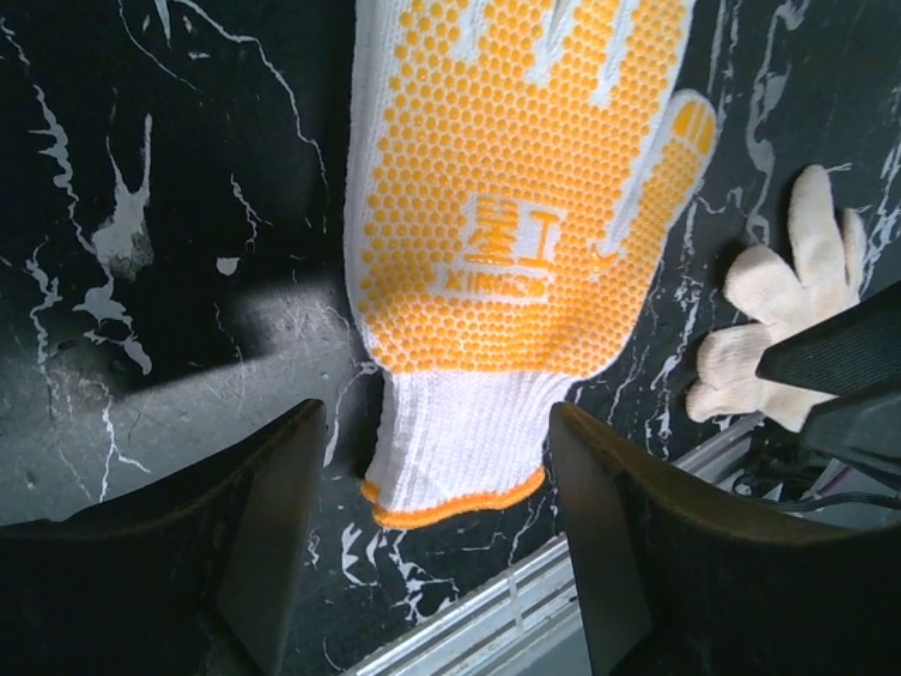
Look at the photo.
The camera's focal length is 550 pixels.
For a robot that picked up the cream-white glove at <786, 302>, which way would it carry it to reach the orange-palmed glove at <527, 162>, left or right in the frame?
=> Left
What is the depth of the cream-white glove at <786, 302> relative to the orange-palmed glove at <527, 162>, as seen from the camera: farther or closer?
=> Farther
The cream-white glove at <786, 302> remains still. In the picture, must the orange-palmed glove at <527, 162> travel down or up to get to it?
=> Down
